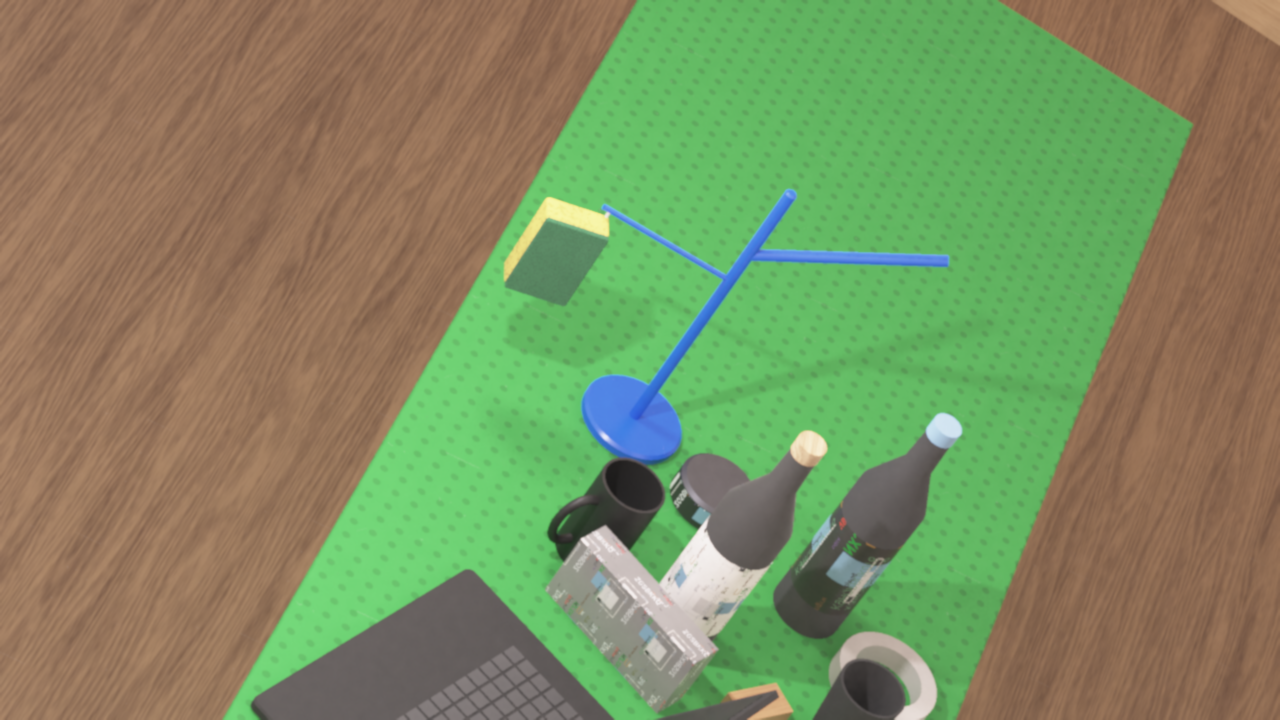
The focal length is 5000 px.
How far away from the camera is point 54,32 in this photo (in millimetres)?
6508

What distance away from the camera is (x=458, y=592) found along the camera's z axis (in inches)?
190.84

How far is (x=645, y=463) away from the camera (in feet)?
16.729

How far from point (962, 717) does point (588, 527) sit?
63.95 inches

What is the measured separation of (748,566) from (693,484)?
0.786 feet

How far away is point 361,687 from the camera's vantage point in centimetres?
470.8

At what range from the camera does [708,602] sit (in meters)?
4.880

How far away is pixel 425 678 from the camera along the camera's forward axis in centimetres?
475.3

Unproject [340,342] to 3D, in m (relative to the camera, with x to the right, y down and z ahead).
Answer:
(-0.382, -0.022, 6.375)

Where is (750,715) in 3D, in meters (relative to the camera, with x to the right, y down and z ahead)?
(0.103, 0.331, 4.661)

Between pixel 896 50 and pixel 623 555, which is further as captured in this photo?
pixel 896 50

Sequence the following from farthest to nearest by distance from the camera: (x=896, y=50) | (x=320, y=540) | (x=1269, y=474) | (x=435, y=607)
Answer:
(x=1269, y=474) > (x=320, y=540) > (x=896, y=50) > (x=435, y=607)

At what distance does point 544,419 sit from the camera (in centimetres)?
508.0

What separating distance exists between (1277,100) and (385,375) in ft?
6.172

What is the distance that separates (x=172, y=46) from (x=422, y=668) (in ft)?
6.590

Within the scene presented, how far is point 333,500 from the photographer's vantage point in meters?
6.186

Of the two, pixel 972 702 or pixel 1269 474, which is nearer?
pixel 972 702
